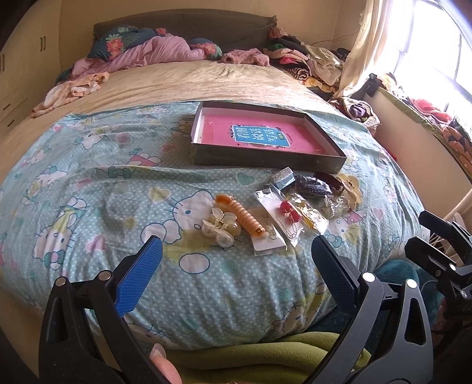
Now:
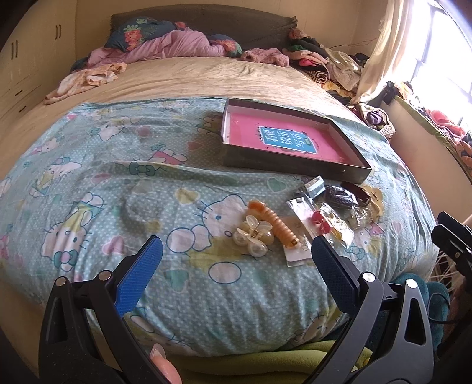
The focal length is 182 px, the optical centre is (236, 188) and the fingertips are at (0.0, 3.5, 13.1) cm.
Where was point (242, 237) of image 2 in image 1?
[209, 228]
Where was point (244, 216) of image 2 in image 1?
[211, 209]
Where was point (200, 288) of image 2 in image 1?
[171, 279]
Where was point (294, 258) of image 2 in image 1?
[262, 247]
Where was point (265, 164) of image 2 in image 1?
[235, 160]
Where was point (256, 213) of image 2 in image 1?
[223, 205]
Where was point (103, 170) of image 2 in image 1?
[86, 175]
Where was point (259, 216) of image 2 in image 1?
[225, 208]
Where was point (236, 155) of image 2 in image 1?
[206, 153]
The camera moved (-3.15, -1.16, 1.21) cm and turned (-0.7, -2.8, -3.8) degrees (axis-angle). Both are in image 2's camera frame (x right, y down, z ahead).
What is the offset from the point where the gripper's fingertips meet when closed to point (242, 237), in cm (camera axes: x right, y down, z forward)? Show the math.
In image 1: (209, 228)
Lens distortion: small
Without the rotation = (209, 228) rotated by (0.7, 2.8, 3.8) degrees = (216, 224)
Disparity in x = 216 - 242 = -26 px
Pixels from centre = 216 - 236 = -20 px
Depth = (focal length * move right - pixels from centre * move ahead) / disparity = (182 * (-3.15) - (-20) * 1.21) / (-26) = (-573.3 - (-24.2)) / (-26) = -549.1 / (-26) = 21.1 cm
Right of the camera = (x - centre x) * depth / focal length = (242 - 236) * 21.1 / 182 = 0.7 cm
Down from the camera = (y - centre y) * depth / focal length = (237 - 188) * 21.1 / 182 = 5.7 cm
From the fingertips = (right, down, depth) - fingertips = (0.7, 5.7, 21.1) - (0.0, 3.5, 13.1) = (0.7, 2.2, 8.0) cm
If I closed now, would that point be between the fingertips? no
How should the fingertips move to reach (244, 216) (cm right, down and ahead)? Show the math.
In image 1: (211, 209)
Lens distortion: small
Without the rotation = (211, 209) rotated by (0.7, 2.8, 3.8) degrees = (219, 205)
Disparity in x = 219 - 244 = -25 px
Pixels from centre = 219 - 236 = -17 px
Depth = (focal length * move right - pixels from centre * move ahead) / disparity = (182 * (-3.15) - (-17) * 1.21) / (-25) = (-573.3 - (-20.57)) / (-25) = -552.73 / (-25) = 22.1 cm
Right of the camera = (x - centre x) * depth / focal length = (244 - 236) * 22.1 / 182 = 1.0 cm
Down from the camera = (y - centre y) * depth / focal length = (216 - 188) * 22.1 / 182 = 3.4 cm
From the fingertips = (right, down, depth) - fingertips = (1.0, 3.4, 22.1) - (0.0, 3.5, 13.1) = (1.0, -0.1, 9.0) cm
If I closed now, would that point be between the fingertips? no
